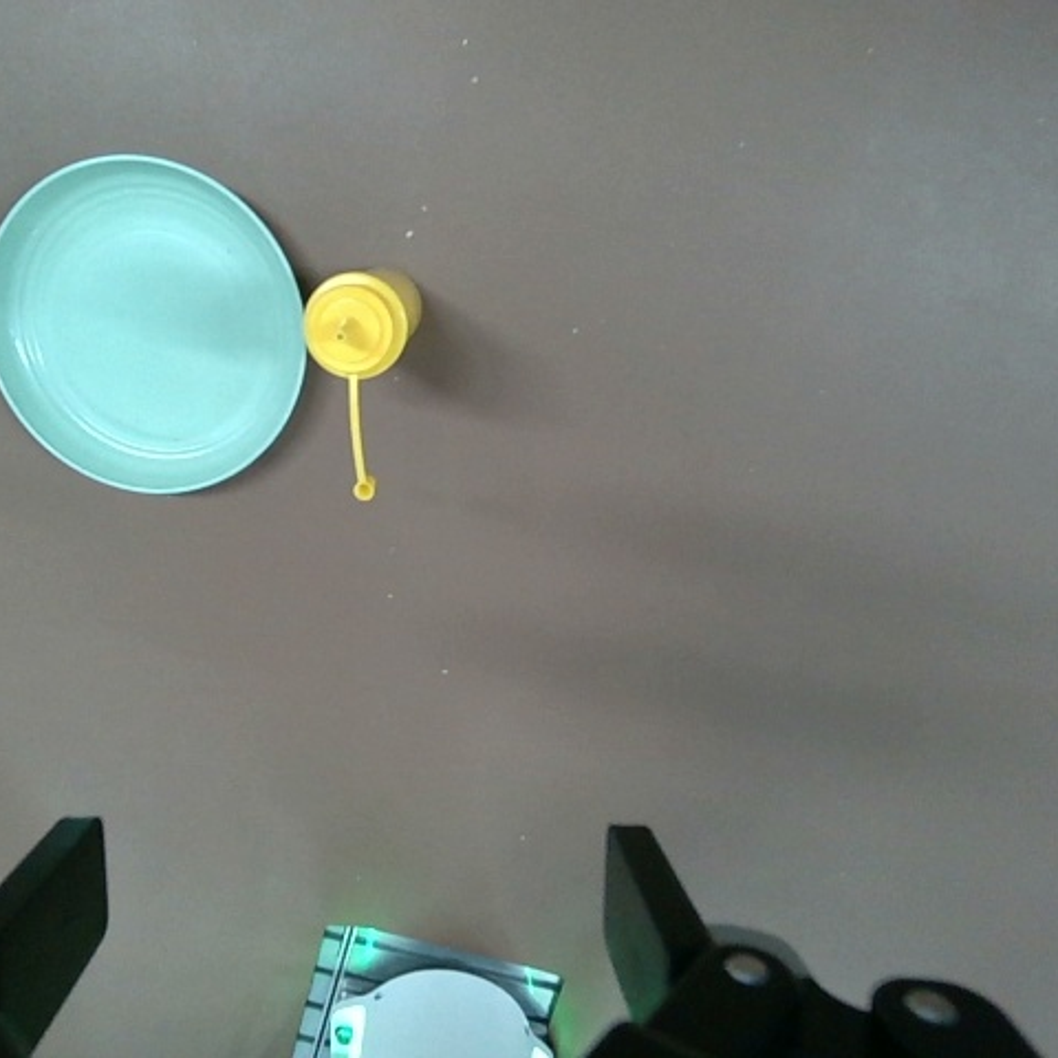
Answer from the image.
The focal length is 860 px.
Is the plate located at x=137, y=298 more than 0.4 metres wide? Format: JSON Answer: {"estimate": false}
Which lateral direction should the plate located at x=137, y=298 be displaced in so that it is horizontally centred in the frame, the camera remaining stationary? Format: JSON Answer: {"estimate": "right"}
